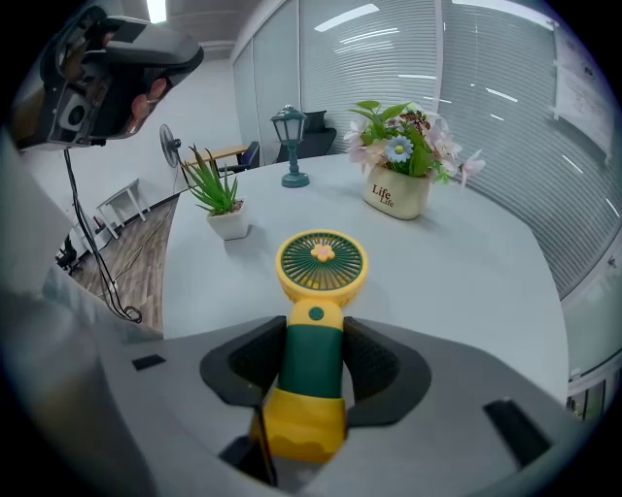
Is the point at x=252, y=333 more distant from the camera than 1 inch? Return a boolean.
True

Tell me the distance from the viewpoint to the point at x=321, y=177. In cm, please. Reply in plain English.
Measured from the camera, the point at x=321, y=177 is 41.1 centimeters away.

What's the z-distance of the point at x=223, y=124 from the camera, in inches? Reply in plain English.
In this image, the depth of the point at x=223, y=124 is roughly 82.4 inches.

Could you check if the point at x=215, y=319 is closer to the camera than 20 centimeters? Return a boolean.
True

